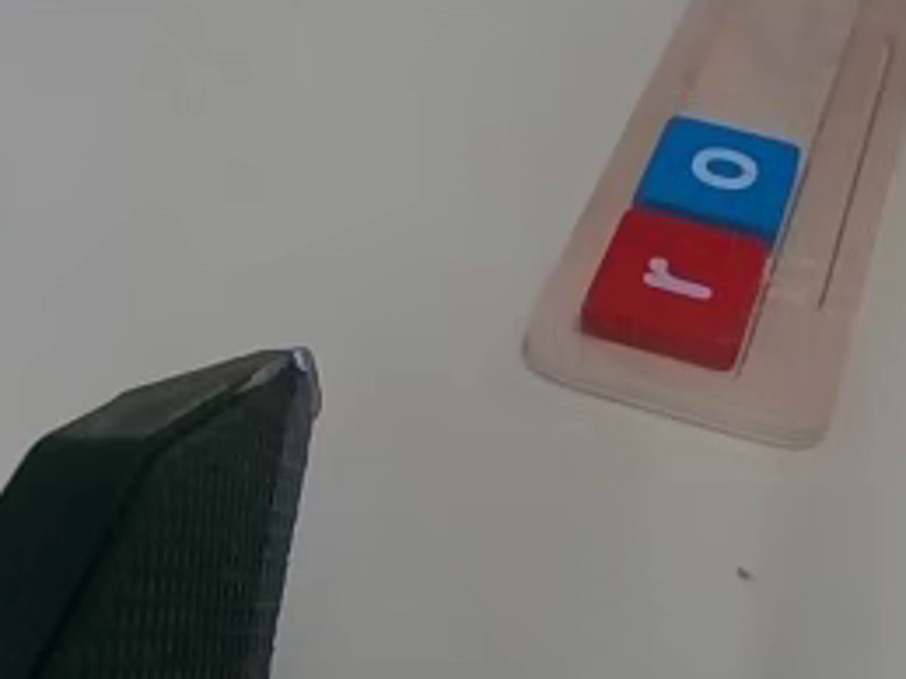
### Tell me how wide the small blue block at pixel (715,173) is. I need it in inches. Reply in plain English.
It measures about 1.2 inches.

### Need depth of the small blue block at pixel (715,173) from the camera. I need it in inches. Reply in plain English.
About 11.5 inches from the camera.

